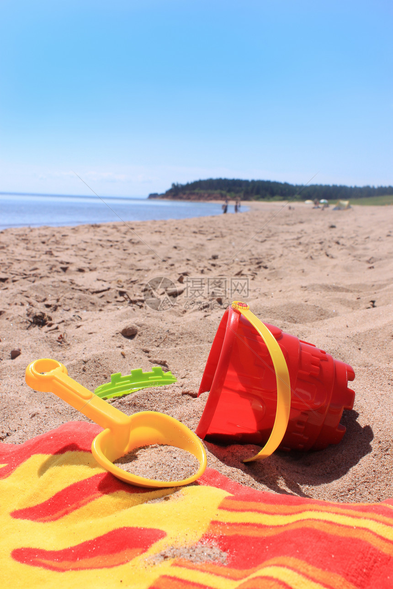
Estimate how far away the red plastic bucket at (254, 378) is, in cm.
51.6
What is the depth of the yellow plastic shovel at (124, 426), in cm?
46.4
